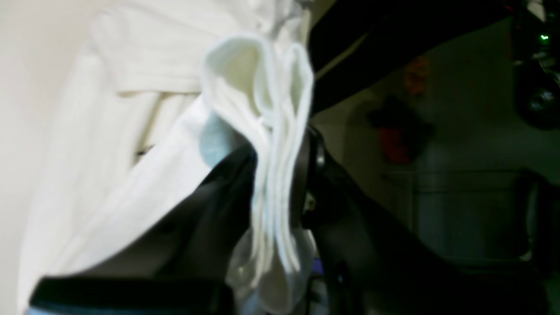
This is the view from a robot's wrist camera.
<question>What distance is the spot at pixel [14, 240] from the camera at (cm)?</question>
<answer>Estimated at 13.8 cm.</answer>
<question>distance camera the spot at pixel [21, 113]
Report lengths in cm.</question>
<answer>15.0 cm, roughly.</answer>
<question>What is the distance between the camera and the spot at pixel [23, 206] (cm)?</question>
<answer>The depth is 14.3 cm.</answer>
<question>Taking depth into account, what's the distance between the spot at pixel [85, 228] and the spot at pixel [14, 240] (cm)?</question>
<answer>They're about 3.5 cm apart.</answer>
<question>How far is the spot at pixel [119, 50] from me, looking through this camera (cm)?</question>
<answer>18.0 cm from the camera.</answer>
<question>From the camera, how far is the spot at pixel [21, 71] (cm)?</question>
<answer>The camera is 15.4 cm from the spot at pixel [21, 71].</answer>
